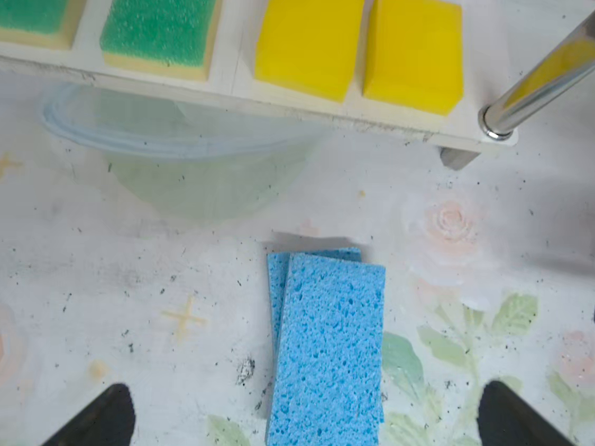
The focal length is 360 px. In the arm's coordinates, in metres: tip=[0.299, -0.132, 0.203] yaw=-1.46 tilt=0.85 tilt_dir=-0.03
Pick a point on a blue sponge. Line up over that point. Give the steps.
Blue sponge: at (326, 398)
Where the gripper would land: (263, 374)
Offset right in the picture ≈ 0.041 m
Offset up in the picture ≈ -0.014 m
Picture right, in the arm's axes = (cos(yaw), sin(yaw)) = (cos(-1.46), sin(-1.46)) = (0.111, -0.994)
Picture up, in the arm's axes = (-sin(yaw), cos(yaw)) = (0.994, 0.111)
Move = offset right × picture right + offset up × picture up = 0.041 × (0.111, -0.994) + (-0.014) × (0.994, 0.111) = (-0.009, -0.042) m
Goal = tip + move = (0.299, -0.132) + (-0.009, -0.042) = (0.290, -0.174) m
Distance to move = √((-0.009)² + (-0.042)²) = 0.043 m
Already lined up (within 0.02 m)? 0.043 ≥ 0.02, so no
